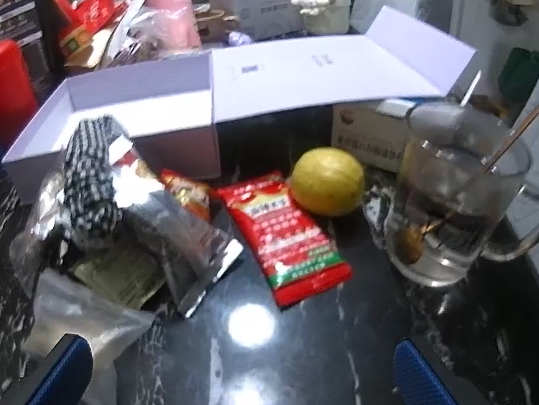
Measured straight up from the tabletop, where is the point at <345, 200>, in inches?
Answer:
1.2
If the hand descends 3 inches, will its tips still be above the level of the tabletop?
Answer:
Yes.
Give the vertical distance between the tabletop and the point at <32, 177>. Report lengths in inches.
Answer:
1.2
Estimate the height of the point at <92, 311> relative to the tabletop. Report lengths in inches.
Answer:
1.2
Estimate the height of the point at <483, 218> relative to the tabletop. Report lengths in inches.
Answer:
3.0
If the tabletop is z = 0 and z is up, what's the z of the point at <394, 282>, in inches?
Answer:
0.0
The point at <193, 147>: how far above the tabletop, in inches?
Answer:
1.4
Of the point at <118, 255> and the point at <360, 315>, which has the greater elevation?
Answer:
point at <118, 255>
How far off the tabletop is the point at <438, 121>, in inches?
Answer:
3.9
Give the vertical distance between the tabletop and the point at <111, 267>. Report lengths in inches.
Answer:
0.9
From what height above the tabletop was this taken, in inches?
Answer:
8.3
